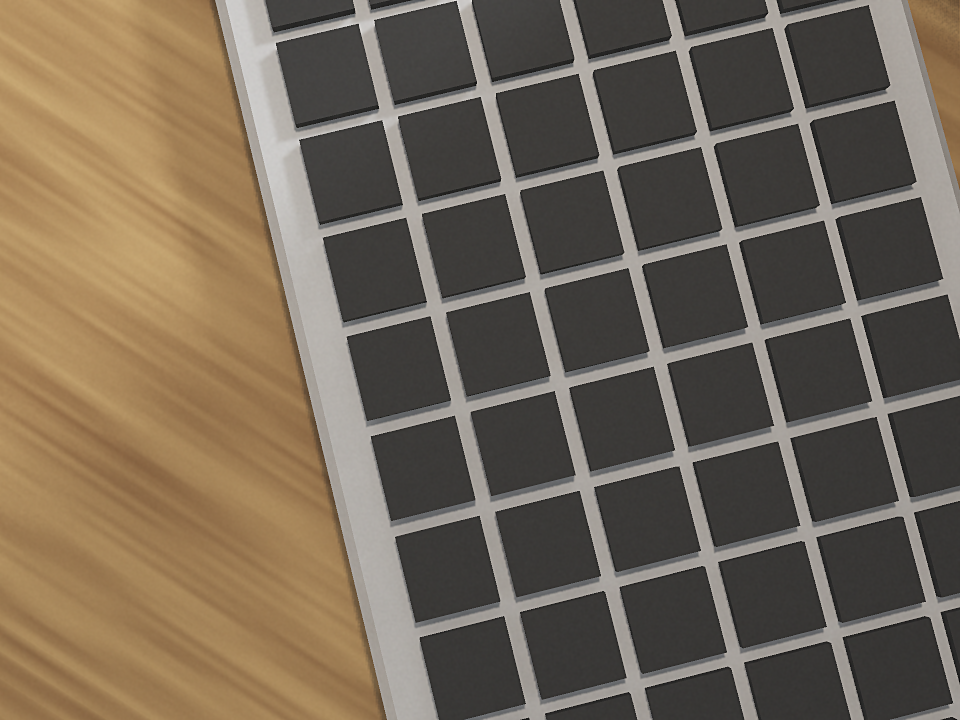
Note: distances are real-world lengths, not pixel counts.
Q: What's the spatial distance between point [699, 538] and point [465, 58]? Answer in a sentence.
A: The actual distance between point [699, 538] and point [465, 58] is close to 10.0 cm.
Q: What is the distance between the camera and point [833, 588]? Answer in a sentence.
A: The distance from the camera to point [833, 588] is 26.5 cm.
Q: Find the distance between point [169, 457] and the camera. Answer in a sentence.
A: Measured from the camera, point [169, 457] is 28.0 cm away.
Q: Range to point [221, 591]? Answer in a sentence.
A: Point [221, 591] sits 27.9 cm from the camera.
